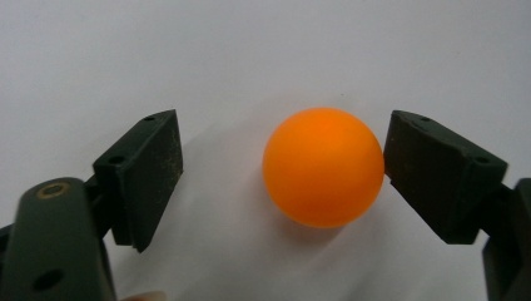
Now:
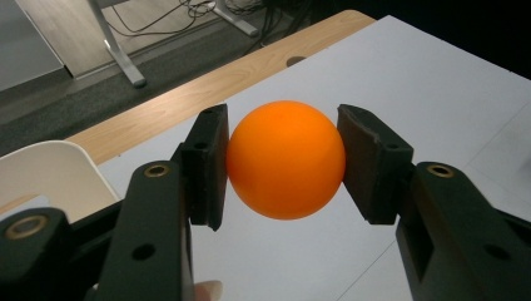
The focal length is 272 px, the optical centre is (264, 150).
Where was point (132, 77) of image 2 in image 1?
out of view
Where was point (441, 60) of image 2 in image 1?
out of view
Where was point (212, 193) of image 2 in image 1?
on the gripper
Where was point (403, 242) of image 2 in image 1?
on the gripper
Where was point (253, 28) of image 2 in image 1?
out of view
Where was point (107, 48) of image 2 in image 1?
out of view
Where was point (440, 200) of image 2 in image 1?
on the gripper
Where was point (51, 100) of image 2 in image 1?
out of view
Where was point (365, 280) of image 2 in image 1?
out of view
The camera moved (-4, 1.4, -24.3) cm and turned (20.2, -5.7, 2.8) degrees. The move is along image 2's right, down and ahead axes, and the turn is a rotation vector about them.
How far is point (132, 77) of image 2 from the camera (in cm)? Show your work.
Match in image 1: out of view, so can't triangulate
Depth by eye ~ 147.5 cm
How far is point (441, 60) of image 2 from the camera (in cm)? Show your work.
Match in image 1: out of view, so can't triangulate
Depth by eye ~ 49.2 cm
